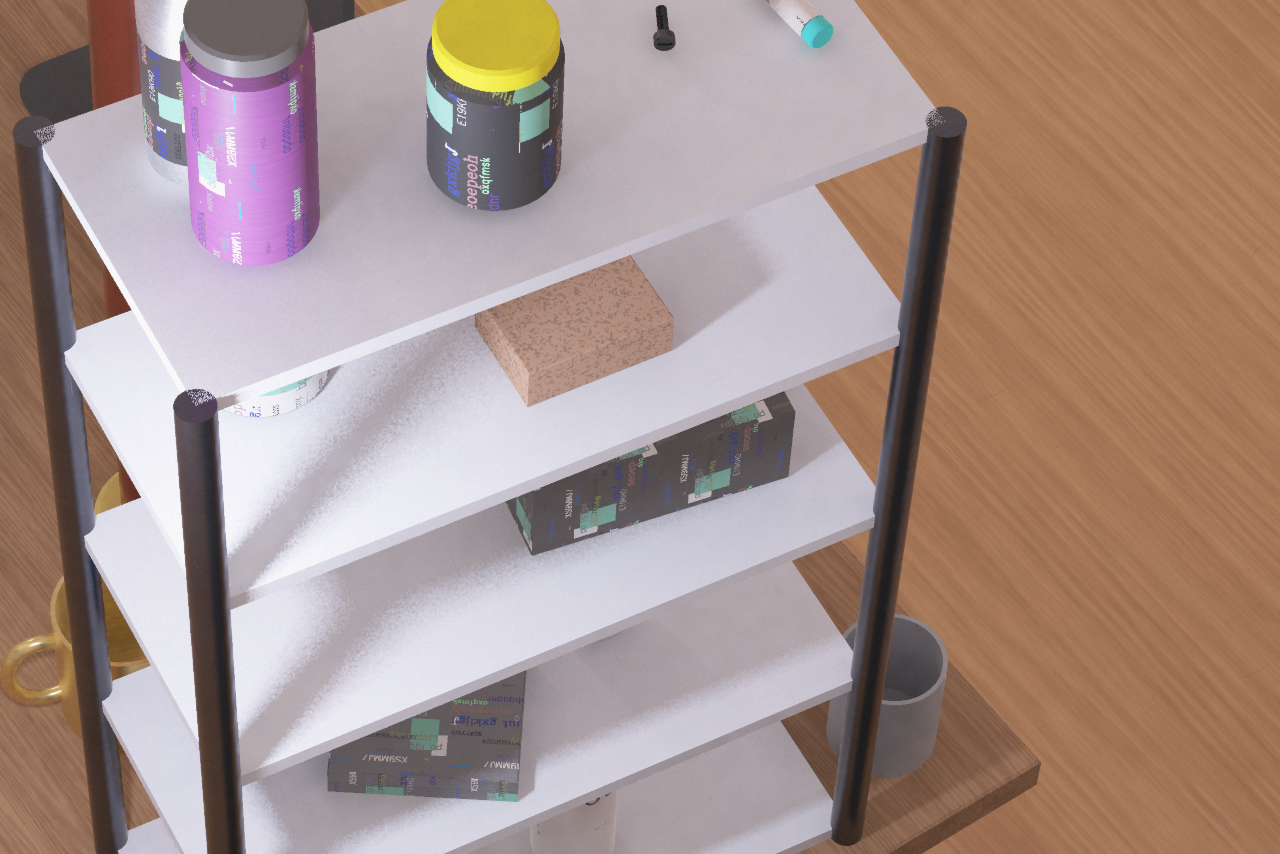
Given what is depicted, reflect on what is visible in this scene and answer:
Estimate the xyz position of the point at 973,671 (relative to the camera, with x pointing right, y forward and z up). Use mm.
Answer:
(296, 3781, -217)

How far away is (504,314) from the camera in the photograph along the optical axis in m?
2.26

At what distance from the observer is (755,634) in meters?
2.58

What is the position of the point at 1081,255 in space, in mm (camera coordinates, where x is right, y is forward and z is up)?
(424, 4087, 165)

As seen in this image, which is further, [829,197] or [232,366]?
[829,197]

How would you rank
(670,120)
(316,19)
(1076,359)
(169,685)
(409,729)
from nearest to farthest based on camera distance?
(670,120) < (169,685) < (409,729) < (316,19) < (1076,359)

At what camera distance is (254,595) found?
2182mm

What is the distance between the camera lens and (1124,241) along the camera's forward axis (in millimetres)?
4100

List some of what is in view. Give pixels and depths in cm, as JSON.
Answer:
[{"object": "bolt", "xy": [663, 32], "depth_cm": 218.8}]

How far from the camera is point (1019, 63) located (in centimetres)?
423.9

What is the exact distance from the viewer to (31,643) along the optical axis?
8.726 ft

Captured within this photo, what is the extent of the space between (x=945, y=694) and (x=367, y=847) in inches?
18.45

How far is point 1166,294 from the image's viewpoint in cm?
406.1

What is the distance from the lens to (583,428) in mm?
2250

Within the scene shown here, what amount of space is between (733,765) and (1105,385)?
4.441 feet

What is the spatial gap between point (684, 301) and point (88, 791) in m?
0.56

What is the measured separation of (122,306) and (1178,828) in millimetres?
1410

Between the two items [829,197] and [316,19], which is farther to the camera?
[829,197]
